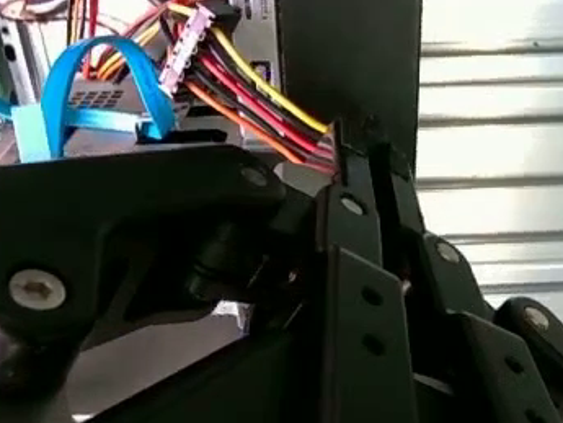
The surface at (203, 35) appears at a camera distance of sixteen centimetres.
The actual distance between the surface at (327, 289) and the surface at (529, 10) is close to twenty-nine centimetres.
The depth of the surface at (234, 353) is eight centimetres.
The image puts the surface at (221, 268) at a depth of eleven centimetres.
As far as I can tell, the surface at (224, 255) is eleven centimetres from the camera.
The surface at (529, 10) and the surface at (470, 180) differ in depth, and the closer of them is the surface at (529, 10).
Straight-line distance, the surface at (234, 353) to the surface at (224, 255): three centimetres.
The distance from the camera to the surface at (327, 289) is nine centimetres.
